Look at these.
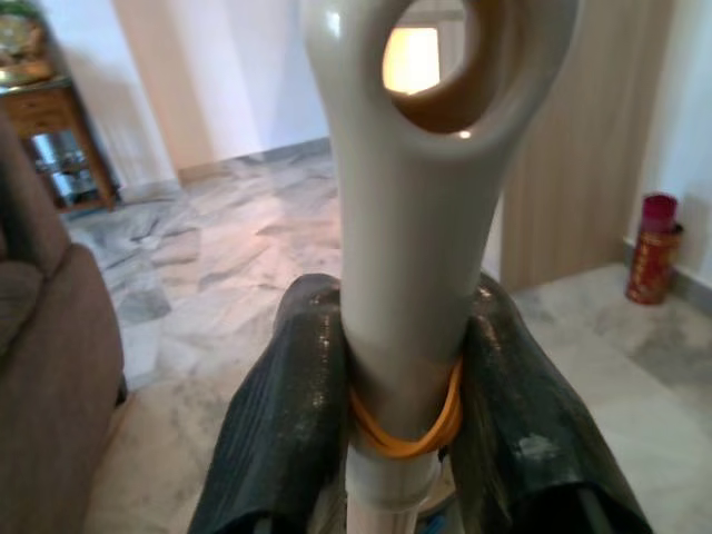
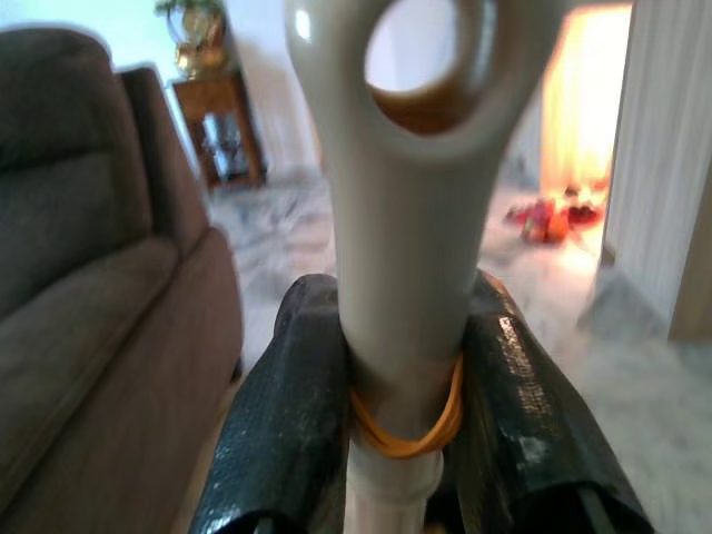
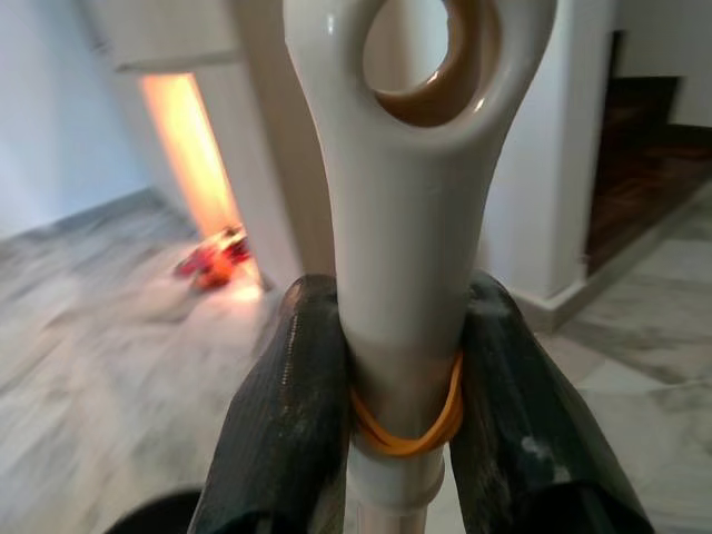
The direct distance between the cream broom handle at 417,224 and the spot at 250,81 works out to 39.6 in.
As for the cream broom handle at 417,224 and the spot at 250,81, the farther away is the spot at 250,81.
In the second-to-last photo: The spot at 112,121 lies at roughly 33.4 in from the camera.
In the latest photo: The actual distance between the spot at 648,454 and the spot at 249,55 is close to 43.9 in.
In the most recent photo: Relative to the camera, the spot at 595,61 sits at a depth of 35.2 in.
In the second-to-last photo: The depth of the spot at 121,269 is 31.9 in.
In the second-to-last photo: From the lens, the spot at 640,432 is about 37.8 in away.
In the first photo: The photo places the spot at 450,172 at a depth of 2.9 in.
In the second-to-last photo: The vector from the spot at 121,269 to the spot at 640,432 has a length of 42.9 in.
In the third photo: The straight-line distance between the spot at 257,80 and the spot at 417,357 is 38.9 in.
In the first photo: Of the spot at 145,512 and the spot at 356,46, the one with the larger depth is the spot at 145,512.
